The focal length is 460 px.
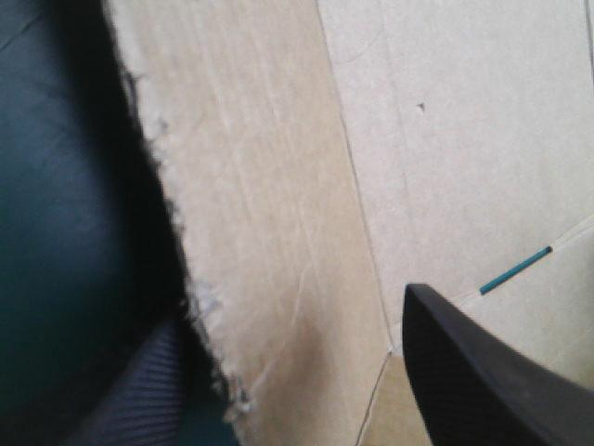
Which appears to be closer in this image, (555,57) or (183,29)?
(183,29)

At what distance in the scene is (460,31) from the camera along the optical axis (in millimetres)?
207

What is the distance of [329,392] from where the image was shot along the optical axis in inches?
5.20

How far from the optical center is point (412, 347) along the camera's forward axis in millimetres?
110

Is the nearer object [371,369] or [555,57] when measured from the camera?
[371,369]

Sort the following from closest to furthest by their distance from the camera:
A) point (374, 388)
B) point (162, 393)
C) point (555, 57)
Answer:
point (162, 393) → point (374, 388) → point (555, 57)

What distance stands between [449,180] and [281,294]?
118 millimetres

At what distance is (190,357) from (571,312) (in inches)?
8.86

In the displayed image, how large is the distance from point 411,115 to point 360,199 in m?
0.045

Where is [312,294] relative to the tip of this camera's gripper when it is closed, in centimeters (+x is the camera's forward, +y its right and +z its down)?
(1.3, 0.4, -0.4)

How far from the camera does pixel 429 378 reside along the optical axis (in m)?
0.100

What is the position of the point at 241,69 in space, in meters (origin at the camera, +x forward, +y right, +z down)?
(0.120, -0.014, -0.034)

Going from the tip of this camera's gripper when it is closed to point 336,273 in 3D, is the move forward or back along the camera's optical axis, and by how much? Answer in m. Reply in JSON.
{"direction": "forward", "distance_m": 0.029}

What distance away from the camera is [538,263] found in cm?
23.8

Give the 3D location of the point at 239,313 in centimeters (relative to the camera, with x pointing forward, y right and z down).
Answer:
(10.4, -1.2, 2.6)

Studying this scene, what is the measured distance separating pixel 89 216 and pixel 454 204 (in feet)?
0.499

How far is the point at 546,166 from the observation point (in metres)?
0.240

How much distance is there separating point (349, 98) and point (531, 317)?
0.497 feet

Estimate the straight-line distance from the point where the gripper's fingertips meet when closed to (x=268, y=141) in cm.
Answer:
4.9

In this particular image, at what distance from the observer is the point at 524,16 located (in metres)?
0.229

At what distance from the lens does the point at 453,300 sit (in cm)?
20.8

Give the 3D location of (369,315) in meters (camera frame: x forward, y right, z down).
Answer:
(0.170, 0.028, 0.043)

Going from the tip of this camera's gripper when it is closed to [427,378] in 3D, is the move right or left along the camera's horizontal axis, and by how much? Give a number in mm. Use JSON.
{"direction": "right", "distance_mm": 28}

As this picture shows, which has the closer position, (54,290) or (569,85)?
(54,290)

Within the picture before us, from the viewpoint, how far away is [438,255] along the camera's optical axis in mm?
203

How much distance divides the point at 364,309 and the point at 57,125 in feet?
0.376

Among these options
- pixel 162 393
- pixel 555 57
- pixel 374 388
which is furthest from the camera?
pixel 555 57
